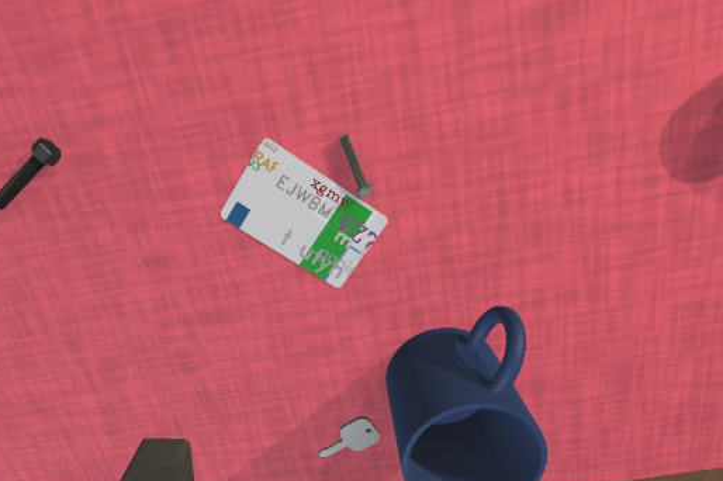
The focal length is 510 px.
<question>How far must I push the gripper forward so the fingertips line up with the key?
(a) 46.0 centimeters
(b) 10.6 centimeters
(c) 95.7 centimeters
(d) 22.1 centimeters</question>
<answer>d</answer>
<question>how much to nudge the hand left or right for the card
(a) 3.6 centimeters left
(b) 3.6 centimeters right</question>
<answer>b</answer>
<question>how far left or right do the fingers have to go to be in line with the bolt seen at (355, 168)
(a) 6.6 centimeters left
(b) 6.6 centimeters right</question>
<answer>b</answer>
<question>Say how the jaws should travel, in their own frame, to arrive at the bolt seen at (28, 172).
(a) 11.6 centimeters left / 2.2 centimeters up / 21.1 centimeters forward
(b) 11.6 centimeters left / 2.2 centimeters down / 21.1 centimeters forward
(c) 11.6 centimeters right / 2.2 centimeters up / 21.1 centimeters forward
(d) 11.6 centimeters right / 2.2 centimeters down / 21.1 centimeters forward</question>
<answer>a</answer>
